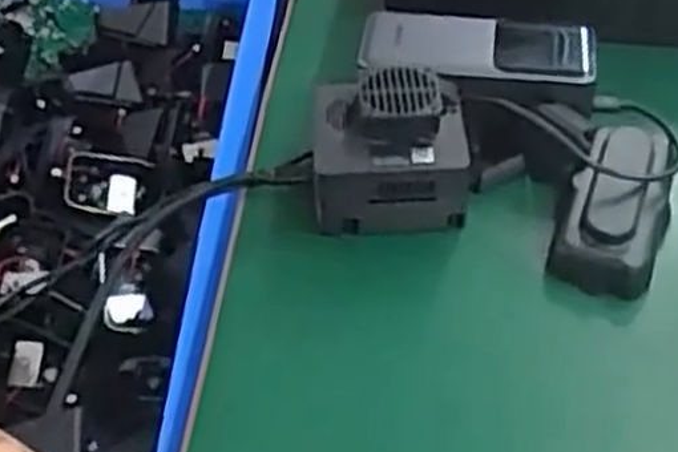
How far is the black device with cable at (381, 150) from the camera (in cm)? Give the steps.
Opposite edges: (391, 67), (391, 233)
Actual size: about 8.6 cm
Size in the image = 233 - 67 = 166 px
Focal length: about 1010 px
Depth = focal length * actual size / size in the image = 1010 * 8.6 / 166 = 52.3 cm
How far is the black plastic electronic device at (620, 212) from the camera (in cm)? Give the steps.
Opposite edges: (632, 123), (597, 296)
Actual size: about 9.1 cm
Size in the image = sqrt((632 - 597)^2 + (296 - 123)^2) = 177 px
Depth = focal length * actual size / size in the image = 1010 * 9.1 / 177 = 51.9 cm
